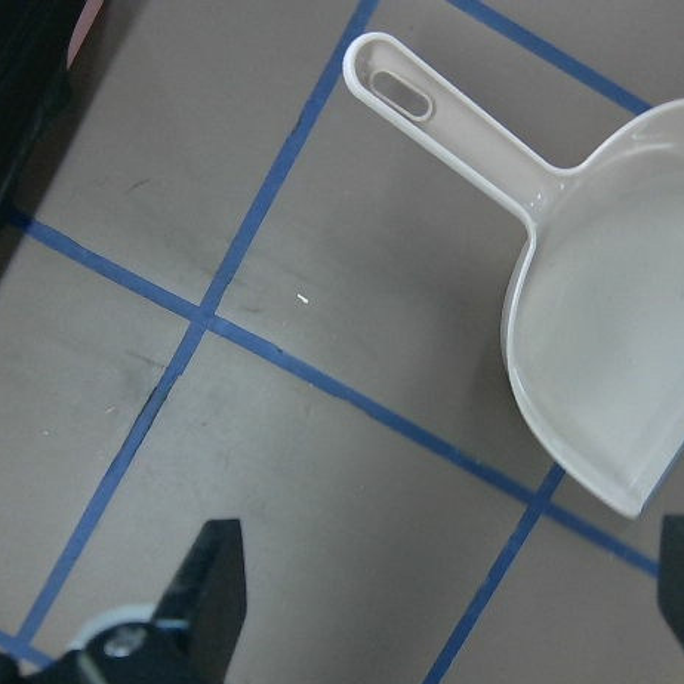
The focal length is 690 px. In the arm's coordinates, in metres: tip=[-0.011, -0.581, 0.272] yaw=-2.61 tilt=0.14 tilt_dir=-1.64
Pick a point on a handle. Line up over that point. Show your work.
Handle: at (384, 74)
Going straight down, the gripper lands at: (396, 375)
Offset right in the image ≈ -0.004 m
Offset up in the image ≈ 0.180 m
Image right, in the arm's axes = (cos(yaw), sin(yaw)) = (cos(-2.61), sin(-2.61)) = (-0.862, -0.507)
Image up, in the arm's axes = (-sin(yaw), cos(yaw)) = (0.507, -0.862)
Move = offset right · image right + offset up · image up = -0.004 · (-0.862, -0.507) + 0.180 · (0.507, -0.862) = (0.095, -0.153) m
Goal = tip + move = (-0.011, -0.581) + (0.095, -0.153) = (0.084, -0.734) m
Distance to move = √(0.095² + (-0.153)²) = 0.180 m
Lined up already (within 0.02 m)? 0.180 ≥ 0.02, so no
